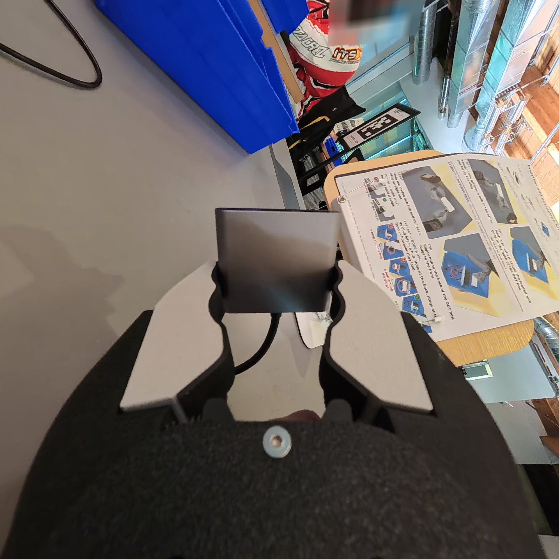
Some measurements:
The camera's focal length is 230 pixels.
Query: Compared to pixel <174, 281>, how much farther from the lens is the wooden board at <486, 348>?
[A] 117 mm
[B] 237 mm
Result: [A]
Query: What is the Euclidean distance between the wooden board at <486, 348> and the flat grey USB hub at <277, 257>?
[A] 228 mm
[B] 368 mm
[C] 596 mm
[D] 141 mm
Result: [B]
Query: From where the camera stands, is the blue bin at <205, 66> or the flat grey USB hub at <277, 257> closer?
[A] the blue bin
[B] the flat grey USB hub
Result: [B]
